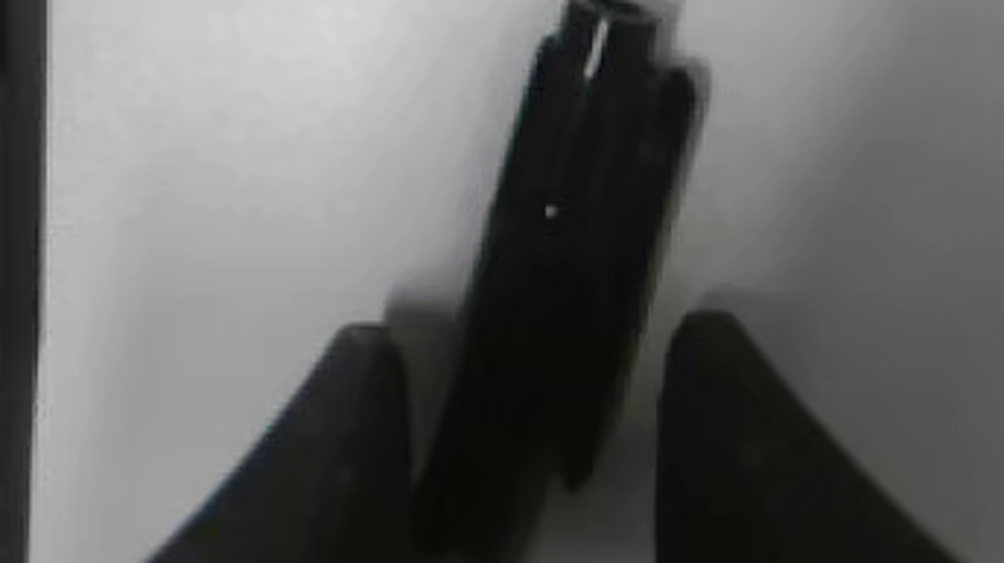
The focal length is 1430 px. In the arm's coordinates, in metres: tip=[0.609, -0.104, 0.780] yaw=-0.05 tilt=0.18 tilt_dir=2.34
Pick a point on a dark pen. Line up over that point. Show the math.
Dark pen: at (561, 284)
Going straight down, the gripper lands at: (538, 437)
Error right in the image ≈ 0.003 m
Error up in the image ≈ 0.019 m
Image right, in the arm's axes = (cos(yaw), sin(yaw)) = (cos(-0.05), sin(-0.05)) = (0.999, -0.050)
Image up, in the arm's axes = (-sin(yaw), cos(yaw)) = (0.050, 0.999)
Move = error right × image right + error up × image up = 0.003 × (0.999, -0.050) + 0.019 × (0.050, 0.999) = (0.004, 0.019) m
Target = tip + move = (0.609, -0.104) + (0.004, 0.019) = (0.613, -0.085) m
Length of the move = √(0.004² + 0.019²) = 0.019 m
Lined up before moving (within 0.02 m)? 0.019 < 0.02, so yes
